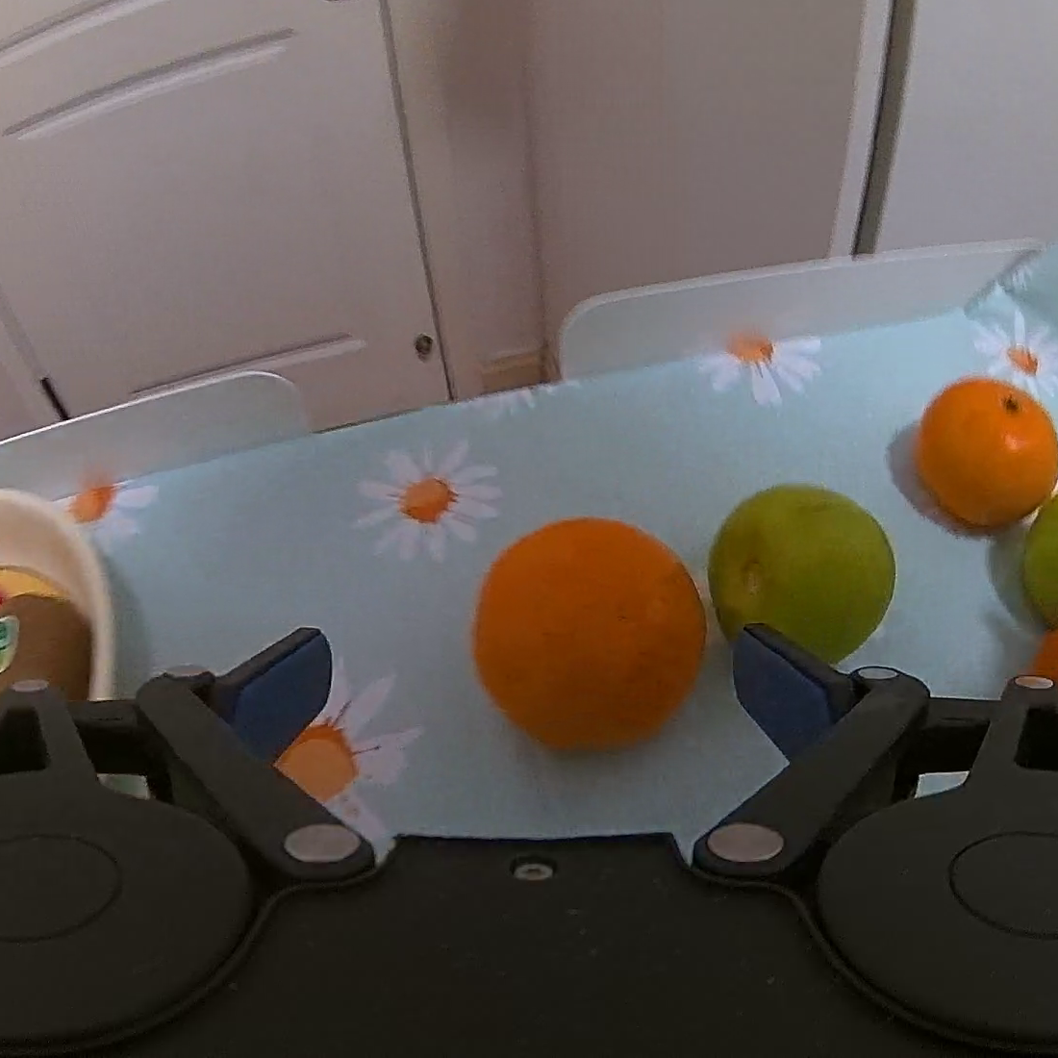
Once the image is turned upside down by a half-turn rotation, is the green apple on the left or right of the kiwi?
Left.

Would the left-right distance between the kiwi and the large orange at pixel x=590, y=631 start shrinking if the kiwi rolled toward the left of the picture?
No.

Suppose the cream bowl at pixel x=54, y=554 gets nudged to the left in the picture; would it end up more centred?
No.

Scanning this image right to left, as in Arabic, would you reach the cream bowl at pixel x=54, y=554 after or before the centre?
After.

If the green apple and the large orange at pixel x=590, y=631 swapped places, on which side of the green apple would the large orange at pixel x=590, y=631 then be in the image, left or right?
Right.

